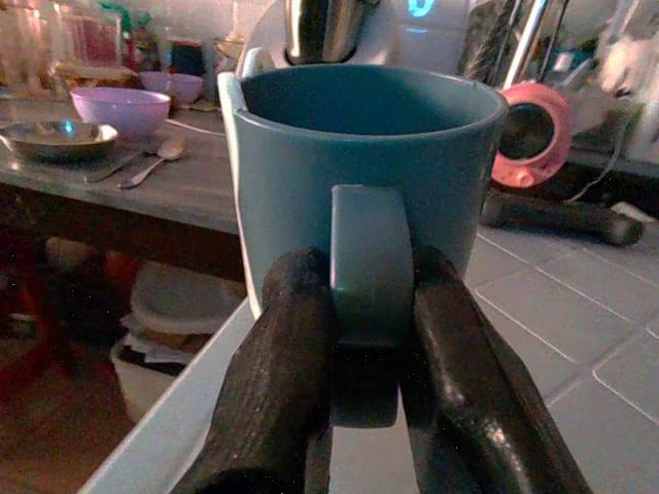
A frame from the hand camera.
The camera is separated from pixel (517,295) by thirty-seven centimetres.
Depth comparison of pixel (101,37) and pixel (184,374): the farther is pixel (101,37).
Of the pair pixel (573,275) and pixel (244,245), the one farther out is pixel (573,275).
Compared with pixel (459,315), pixel (238,116) is farther from the lens by three centimetres.
Measured point to point, pixel (244,245) and pixel (517,295) are thirty-one centimetres apart.
